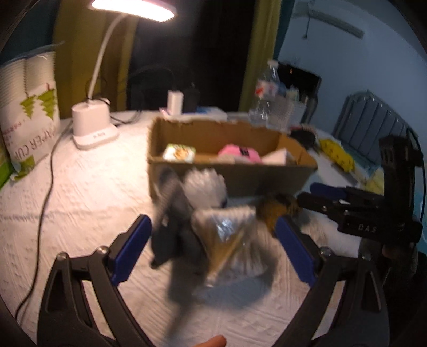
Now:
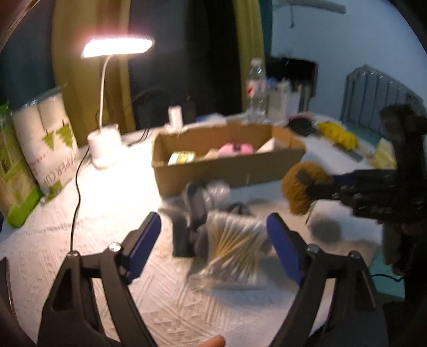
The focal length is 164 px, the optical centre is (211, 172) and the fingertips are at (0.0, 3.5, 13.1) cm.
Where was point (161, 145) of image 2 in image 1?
[157, 134]
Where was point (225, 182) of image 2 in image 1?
[227, 190]
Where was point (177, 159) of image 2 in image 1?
[173, 154]
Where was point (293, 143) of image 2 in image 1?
[303, 158]
